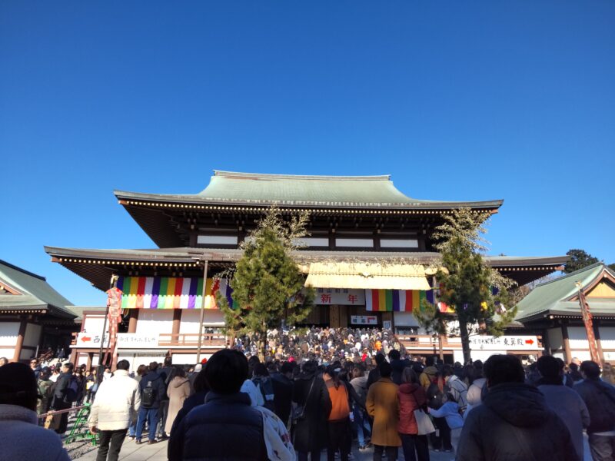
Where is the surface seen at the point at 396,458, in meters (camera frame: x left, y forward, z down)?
(-1.21, 5.07, 3.11)

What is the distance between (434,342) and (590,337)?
7.43 meters

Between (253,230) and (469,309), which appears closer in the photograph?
(469,309)

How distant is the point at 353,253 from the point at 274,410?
12.7 metres

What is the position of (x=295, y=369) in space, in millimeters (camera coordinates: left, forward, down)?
(239, 7445, 2794)

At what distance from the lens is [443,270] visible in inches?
545

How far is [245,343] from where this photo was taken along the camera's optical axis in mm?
15320

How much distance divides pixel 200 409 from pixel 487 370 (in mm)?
1976

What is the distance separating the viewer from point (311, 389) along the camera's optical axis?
5445mm

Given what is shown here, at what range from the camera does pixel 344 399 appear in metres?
5.75

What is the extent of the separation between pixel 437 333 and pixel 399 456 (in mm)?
10298

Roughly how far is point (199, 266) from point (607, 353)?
20.2 metres

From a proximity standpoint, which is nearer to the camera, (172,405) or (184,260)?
(172,405)

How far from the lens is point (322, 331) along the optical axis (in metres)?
16.7

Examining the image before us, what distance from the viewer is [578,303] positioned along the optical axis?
755 inches

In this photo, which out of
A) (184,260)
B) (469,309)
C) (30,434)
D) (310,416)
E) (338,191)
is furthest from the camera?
(338,191)

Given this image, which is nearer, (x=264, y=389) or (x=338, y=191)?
(x=264, y=389)

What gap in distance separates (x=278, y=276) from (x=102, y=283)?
1255cm

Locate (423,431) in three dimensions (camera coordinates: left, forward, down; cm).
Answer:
(-155, 499, 270)

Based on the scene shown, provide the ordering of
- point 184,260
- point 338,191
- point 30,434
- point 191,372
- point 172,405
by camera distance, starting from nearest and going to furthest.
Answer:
point 30,434
point 172,405
point 191,372
point 184,260
point 338,191

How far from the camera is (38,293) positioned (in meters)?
22.6

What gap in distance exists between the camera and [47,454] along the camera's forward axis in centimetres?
172

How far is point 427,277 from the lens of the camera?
1784cm
